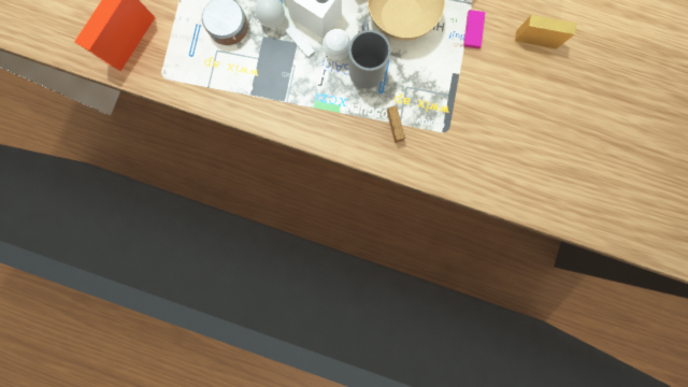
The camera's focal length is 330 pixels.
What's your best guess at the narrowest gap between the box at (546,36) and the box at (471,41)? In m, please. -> 0.070 m
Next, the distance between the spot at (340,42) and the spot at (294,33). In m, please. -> 0.116 m
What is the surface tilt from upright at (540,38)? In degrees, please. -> 0 degrees
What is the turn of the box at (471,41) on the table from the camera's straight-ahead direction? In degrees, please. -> 8 degrees
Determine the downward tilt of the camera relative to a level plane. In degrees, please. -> 86 degrees
